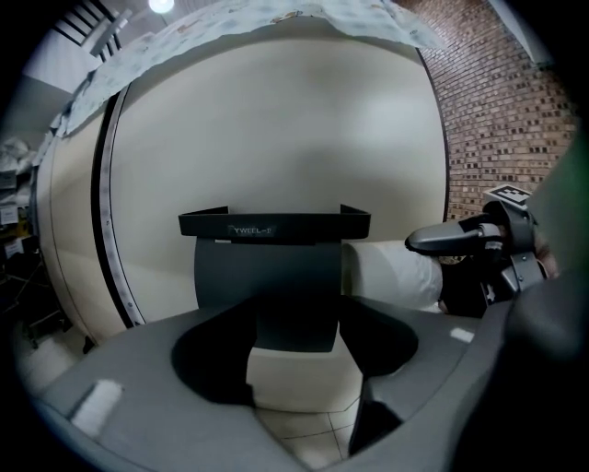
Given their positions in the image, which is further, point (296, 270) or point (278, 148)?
point (278, 148)

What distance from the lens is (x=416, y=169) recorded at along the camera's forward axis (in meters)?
0.18

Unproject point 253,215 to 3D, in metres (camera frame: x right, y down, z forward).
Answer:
(-0.032, -0.014, 0.102)

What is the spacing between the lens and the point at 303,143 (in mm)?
181

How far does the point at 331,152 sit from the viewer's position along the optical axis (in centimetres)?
18.1

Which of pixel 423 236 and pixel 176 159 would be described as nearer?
pixel 423 236

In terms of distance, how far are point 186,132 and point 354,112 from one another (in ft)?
0.96

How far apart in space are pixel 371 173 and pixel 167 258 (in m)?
0.42

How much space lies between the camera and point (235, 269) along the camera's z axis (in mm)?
106

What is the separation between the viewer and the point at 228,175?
195 millimetres

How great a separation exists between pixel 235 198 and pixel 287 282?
0.525 ft

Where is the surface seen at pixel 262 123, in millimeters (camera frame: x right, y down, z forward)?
(-49, -166, 176)

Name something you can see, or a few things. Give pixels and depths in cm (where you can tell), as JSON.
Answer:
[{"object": "holder", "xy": [273, 227], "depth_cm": 10.3}, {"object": "roll", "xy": [391, 272]}, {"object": "brick wall", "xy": [497, 100]}]

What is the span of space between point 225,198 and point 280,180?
9.2 cm

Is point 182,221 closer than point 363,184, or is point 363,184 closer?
point 182,221

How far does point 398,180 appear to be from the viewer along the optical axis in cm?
18.3

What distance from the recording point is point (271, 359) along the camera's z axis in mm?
260

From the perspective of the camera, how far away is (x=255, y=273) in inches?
4.10
